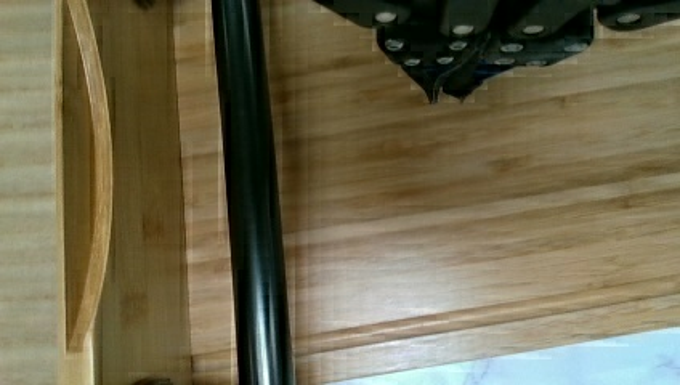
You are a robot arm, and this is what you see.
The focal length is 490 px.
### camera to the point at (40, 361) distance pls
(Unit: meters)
It's about 0.260 m away.

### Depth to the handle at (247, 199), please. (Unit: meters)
The handle at (247, 199) sits about 0.205 m away.

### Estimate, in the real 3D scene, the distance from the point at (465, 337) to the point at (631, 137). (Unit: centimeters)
13.6 cm

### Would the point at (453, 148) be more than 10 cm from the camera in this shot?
Yes

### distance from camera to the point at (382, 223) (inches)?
Roughly 10.3 in from the viewpoint.

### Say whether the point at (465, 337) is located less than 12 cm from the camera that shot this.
No

